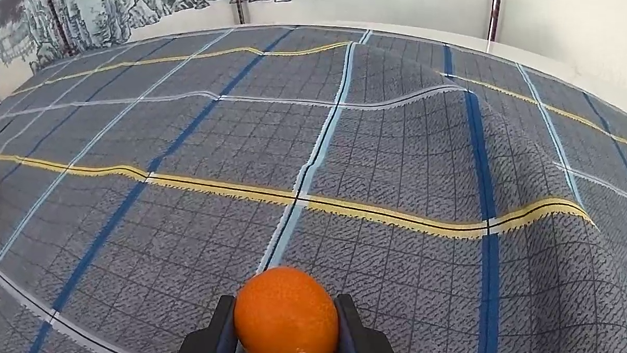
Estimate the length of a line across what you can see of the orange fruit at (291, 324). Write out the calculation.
Real size ≈ 3.5 cm
Edge pixels: (234, 324), (339, 324)
Size in the image = 339 − 234 = 105 px
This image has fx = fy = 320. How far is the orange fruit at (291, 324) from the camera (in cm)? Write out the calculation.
Distance from the camera = focal length × real size / size in the image = 320 × 3.5 / 105 = 10.7 cm
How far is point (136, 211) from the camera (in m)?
0.182
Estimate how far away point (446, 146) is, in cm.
18.1
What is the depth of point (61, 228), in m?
0.181
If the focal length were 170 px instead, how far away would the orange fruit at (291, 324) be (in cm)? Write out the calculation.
Distance from the camera = focal length × real size / size in the image = 170 × 3.5 / 105 = 5.7 cm
